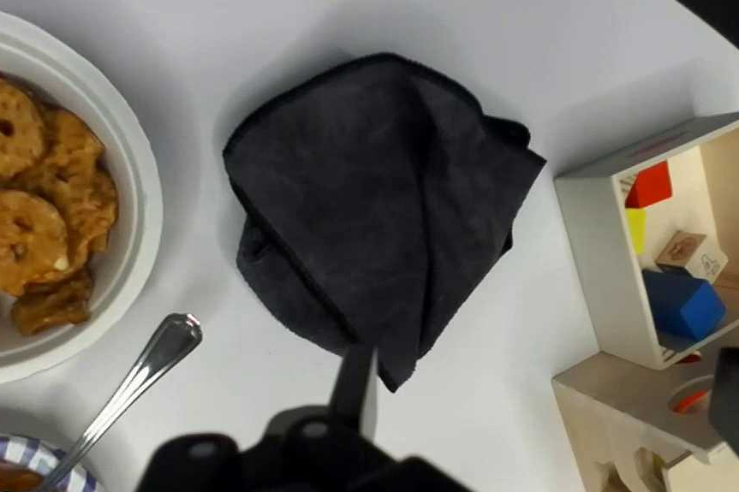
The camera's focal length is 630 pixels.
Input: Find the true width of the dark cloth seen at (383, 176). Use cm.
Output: 15 cm.
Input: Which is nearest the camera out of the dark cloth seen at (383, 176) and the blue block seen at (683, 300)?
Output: The dark cloth.
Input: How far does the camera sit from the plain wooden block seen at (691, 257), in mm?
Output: 439 mm.
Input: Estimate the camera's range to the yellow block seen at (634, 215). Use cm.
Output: 41 cm.
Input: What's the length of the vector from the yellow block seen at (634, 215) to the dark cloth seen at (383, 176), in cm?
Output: 17 cm.
